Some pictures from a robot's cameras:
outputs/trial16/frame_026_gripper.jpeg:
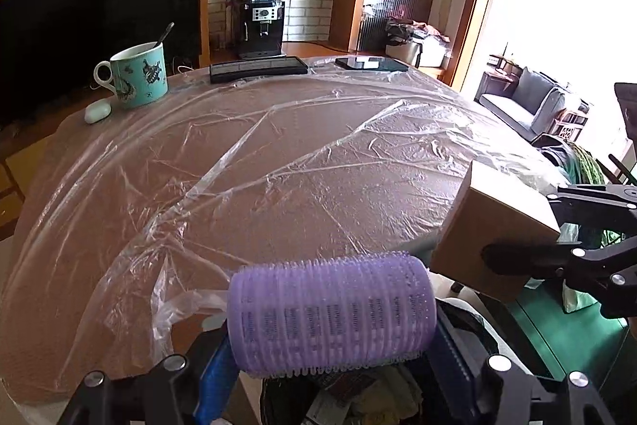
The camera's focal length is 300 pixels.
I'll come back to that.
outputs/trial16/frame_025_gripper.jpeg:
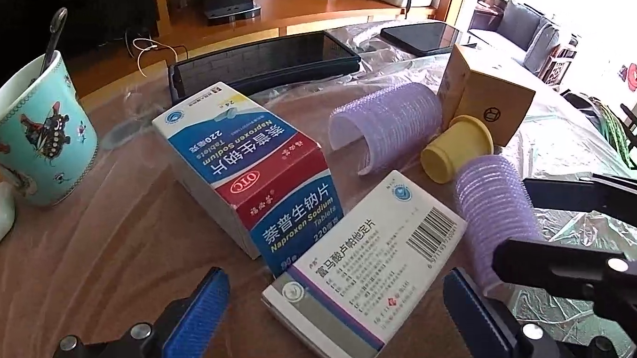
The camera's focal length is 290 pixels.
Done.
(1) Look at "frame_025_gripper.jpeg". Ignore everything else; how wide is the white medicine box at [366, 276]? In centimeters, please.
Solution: The breadth of the white medicine box at [366, 276] is about 4.9 cm.
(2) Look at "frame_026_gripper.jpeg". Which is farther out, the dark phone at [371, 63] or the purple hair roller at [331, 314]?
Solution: Of the dark phone at [371, 63] and the purple hair roller at [331, 314], the more remote from the camera is the dark phone.
